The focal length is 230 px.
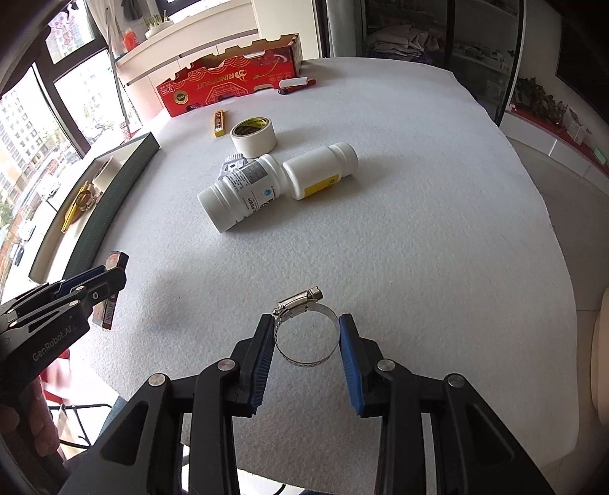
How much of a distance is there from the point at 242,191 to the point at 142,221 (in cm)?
15.1

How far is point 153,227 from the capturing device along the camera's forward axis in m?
0.213

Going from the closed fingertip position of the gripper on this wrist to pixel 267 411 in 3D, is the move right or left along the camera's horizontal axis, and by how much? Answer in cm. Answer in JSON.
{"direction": "left", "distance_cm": 2.5}

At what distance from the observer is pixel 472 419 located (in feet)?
0.152

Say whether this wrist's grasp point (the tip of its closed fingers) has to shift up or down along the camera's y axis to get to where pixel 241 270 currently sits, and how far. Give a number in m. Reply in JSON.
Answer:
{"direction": "up", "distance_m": 0.029}

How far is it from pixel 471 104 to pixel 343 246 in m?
0.424

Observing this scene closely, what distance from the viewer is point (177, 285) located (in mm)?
174

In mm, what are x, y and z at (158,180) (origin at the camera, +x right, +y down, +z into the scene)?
(-202, -108, 258)

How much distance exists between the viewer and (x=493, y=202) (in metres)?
0.177

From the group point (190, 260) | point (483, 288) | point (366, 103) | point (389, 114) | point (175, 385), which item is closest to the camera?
point (175, 385)

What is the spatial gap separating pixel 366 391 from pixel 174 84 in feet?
1.790

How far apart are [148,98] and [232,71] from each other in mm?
1461

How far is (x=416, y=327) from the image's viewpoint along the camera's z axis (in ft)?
0.448

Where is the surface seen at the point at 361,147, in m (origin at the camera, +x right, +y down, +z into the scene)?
(0.058, -0.123, 0.230)

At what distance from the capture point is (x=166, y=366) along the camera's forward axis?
0.141 meters

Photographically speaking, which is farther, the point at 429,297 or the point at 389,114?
the point at 389,114

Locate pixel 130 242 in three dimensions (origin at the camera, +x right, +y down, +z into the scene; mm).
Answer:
(-199, -20, 209)

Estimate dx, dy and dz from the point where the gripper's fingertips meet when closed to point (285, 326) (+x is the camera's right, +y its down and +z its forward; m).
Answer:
(-0.015, 0.006, 0.020)

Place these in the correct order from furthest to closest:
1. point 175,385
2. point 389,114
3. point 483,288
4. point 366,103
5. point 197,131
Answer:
point 197,131, point 366,103, point 389,114, point 483,288, point 175,385

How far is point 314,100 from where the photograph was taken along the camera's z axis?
307 mm

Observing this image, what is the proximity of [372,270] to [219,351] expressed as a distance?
120 millimetres

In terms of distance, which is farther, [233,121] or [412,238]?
[233,121]

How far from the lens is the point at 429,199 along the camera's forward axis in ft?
0.609

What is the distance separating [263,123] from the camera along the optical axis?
0.782 ft

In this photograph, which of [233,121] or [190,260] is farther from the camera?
[233,121]

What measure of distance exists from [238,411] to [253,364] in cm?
1.9

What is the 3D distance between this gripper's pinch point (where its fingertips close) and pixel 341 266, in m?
0.053
